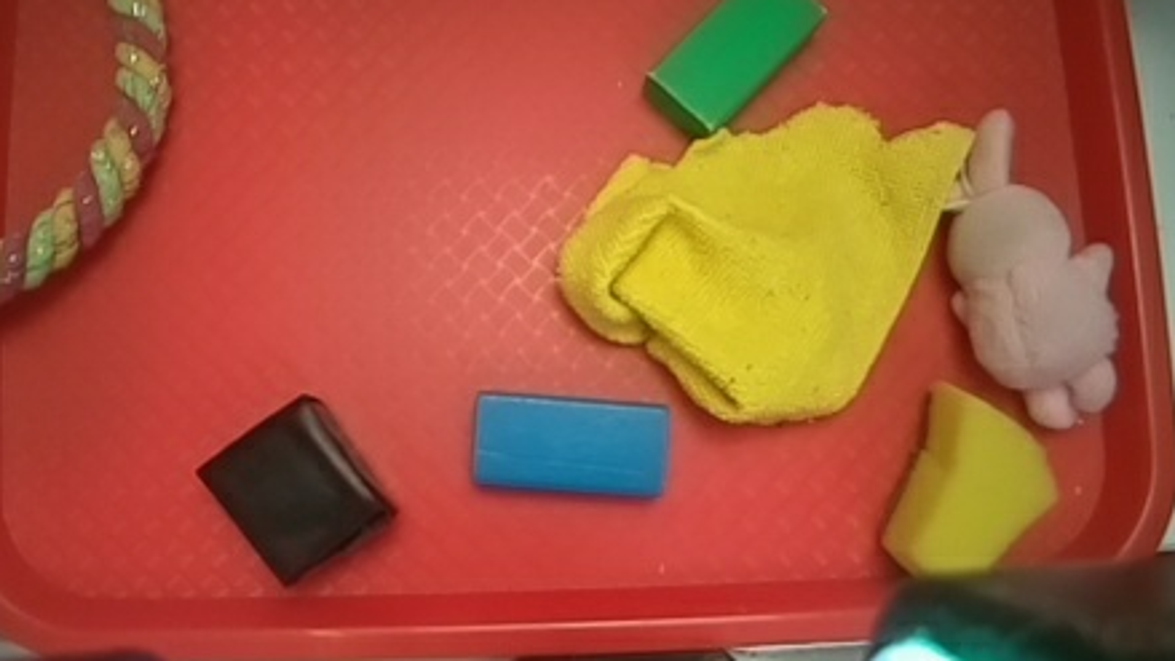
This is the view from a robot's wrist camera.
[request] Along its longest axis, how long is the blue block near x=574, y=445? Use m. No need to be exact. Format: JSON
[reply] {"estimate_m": 0.06}
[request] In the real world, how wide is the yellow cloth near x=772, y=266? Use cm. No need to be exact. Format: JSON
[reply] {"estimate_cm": 11}
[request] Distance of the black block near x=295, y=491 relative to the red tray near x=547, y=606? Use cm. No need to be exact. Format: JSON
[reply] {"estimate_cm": 9}
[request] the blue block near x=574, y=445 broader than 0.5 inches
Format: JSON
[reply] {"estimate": true}
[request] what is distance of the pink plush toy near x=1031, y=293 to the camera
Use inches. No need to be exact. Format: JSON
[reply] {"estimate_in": 11}
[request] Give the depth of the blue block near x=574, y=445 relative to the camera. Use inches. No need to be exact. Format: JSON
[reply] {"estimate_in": 11}
